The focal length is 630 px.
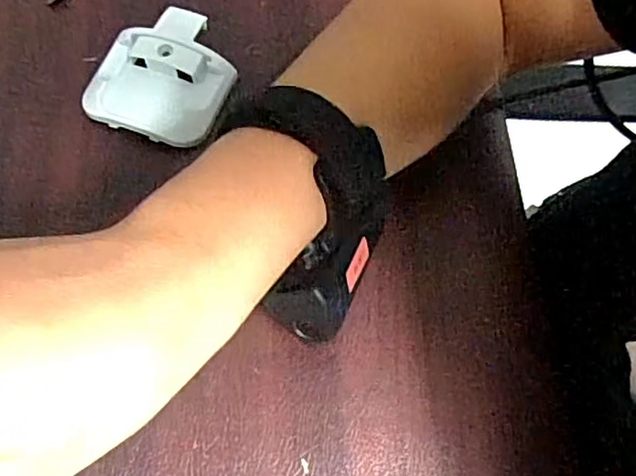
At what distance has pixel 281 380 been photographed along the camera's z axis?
0.293 meters

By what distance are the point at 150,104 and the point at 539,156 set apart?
32.8cm

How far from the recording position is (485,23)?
27.6 cm

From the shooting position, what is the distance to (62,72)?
1.196 ft

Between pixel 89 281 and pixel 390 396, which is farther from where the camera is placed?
pixel 390 396

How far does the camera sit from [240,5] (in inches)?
15.29

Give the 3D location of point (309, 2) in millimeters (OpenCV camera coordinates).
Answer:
(-5, -147, 398)

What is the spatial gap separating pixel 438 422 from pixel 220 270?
0.480 ft

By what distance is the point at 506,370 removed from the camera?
302 millimetres

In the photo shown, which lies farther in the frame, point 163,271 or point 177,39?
point 177,39

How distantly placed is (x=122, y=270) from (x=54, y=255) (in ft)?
0.063

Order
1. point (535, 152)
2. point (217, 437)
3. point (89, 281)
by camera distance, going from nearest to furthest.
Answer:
1. point (89, 281)
2. point (217, 437)
3. point (535, 152)

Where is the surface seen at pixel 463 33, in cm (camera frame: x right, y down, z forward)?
(6.1, -8.7, 27.2)

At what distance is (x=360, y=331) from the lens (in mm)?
302

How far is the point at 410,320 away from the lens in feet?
1.006

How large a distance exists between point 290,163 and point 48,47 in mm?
230

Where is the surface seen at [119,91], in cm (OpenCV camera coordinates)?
(-10.8, -7.9, 34.2)

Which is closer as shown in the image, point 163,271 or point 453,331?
point 163,271

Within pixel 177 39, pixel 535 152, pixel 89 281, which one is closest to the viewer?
pixel 89 281

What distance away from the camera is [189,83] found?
0.347 m

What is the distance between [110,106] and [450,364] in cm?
22.1

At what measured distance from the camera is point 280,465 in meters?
0.278

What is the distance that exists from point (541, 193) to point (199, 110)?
325mm
